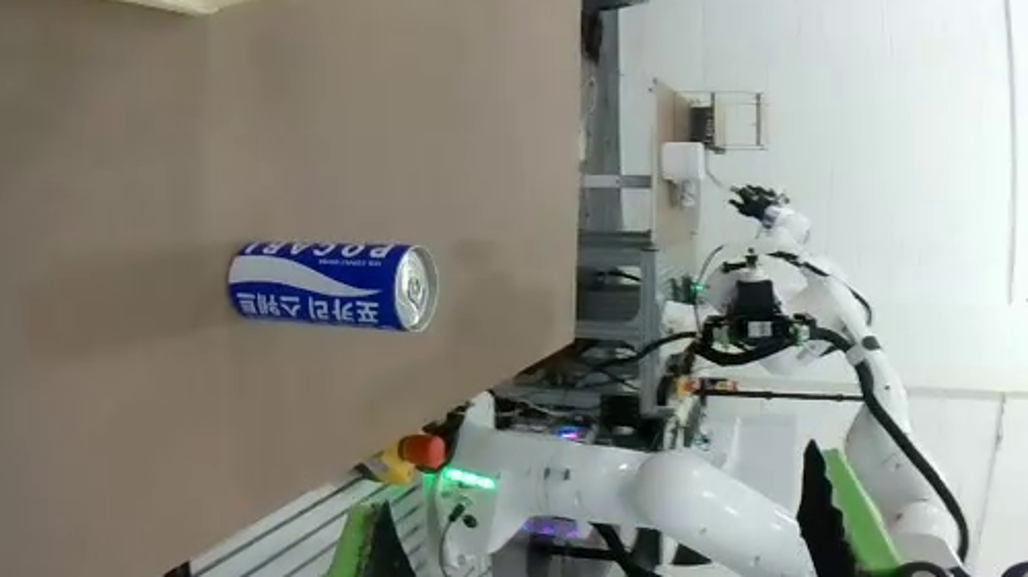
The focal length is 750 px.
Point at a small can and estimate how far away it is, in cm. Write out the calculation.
Position in the image: (369, 287)
Edges: (332, 325), (334, 245)
Apparent span = sqrt((334 - 332)**2 + (325 - 245)**2) = 80 px
True span ~ 4.9 cm
Distance from the camera = focal length * true span / apparent span = 750 * 4.9 / 80 = 45.9 cm
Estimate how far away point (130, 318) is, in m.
0.38
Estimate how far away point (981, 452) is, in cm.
420.8
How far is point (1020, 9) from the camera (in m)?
3.72
